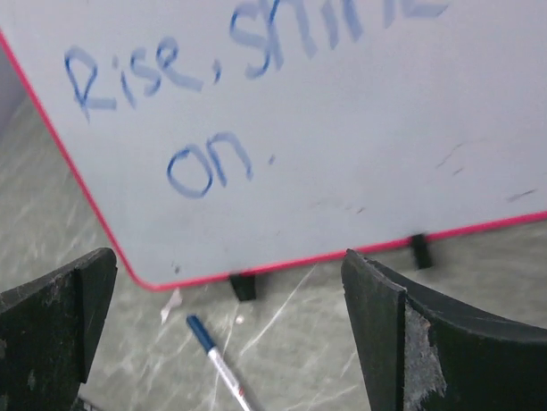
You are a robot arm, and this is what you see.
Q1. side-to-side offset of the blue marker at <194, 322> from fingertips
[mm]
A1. left 44 millimeters

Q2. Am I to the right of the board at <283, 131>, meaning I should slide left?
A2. no

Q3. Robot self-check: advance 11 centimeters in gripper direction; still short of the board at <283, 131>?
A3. yes

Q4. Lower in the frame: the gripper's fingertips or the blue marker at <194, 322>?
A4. the blue marker at <194, 322>

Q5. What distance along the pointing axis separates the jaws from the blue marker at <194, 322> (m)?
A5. approximately 0.08 meters

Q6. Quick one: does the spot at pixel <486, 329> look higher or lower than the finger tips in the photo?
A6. lower

